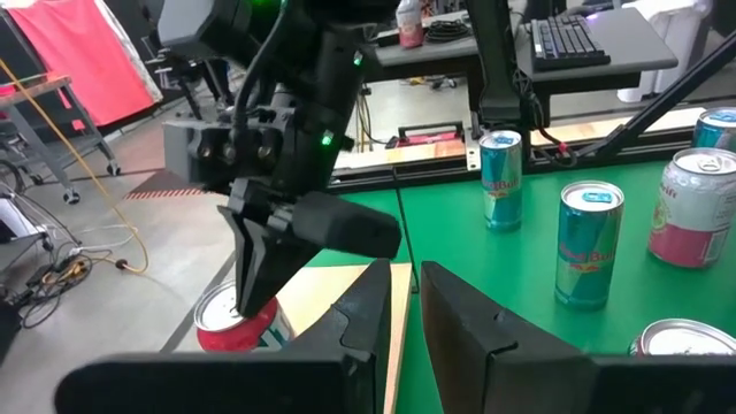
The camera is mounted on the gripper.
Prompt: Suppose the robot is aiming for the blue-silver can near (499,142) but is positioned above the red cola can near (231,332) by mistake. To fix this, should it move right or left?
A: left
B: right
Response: B

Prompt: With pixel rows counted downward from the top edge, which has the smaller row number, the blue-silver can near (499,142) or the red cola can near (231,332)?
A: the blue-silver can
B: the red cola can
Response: A

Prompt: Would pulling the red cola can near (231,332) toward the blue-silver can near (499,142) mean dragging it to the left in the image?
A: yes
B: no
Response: B

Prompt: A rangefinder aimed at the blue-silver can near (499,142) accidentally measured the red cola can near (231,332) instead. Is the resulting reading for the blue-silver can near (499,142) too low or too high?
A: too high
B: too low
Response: B

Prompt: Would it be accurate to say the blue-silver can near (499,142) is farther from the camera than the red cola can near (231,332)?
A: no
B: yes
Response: B

